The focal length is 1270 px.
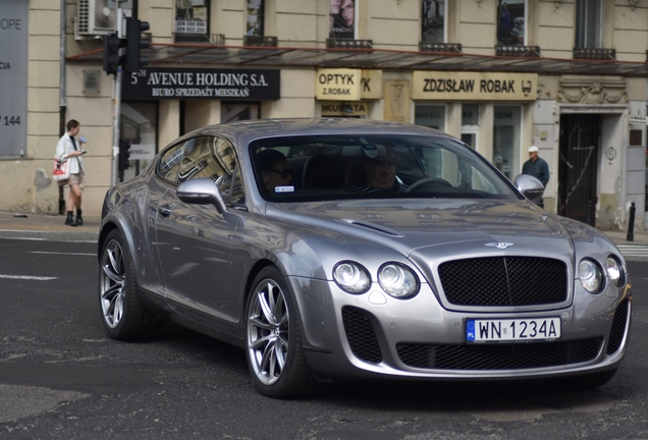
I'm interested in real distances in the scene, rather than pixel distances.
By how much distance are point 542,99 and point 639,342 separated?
2176 centimetres

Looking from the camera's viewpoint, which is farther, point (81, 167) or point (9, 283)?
point (81, 167)

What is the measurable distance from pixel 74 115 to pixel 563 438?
19.4 meters

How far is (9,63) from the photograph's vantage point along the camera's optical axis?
937 inches

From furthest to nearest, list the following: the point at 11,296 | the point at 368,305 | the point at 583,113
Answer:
the point at 583,113
the point at 11,296
the point at 368,305

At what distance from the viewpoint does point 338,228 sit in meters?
6.49

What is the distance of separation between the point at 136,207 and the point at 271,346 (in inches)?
93.0

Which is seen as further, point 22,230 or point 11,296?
point 22,230

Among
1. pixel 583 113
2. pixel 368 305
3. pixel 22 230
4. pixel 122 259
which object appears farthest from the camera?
pixel 583 113

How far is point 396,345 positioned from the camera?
240 inches

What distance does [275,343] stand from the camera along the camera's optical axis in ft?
21.7

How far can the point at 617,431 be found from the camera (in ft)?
19.4

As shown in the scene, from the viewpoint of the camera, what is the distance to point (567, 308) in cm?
626

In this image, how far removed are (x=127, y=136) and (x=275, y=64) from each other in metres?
3.52

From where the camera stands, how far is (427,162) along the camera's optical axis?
25.4 feet

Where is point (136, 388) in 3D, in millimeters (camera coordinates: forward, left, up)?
(6848, 1017, -912)

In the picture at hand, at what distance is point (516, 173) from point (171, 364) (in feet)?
76.3

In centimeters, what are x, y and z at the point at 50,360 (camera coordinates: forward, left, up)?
(779, 168, -86)

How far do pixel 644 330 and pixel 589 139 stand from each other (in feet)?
74.4

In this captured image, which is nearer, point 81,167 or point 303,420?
point 303,420

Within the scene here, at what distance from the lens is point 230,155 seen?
776 cm

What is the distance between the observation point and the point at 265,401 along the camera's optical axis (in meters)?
6.50

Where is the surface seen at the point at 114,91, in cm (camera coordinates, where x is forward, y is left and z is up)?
(2172, 359, 221)
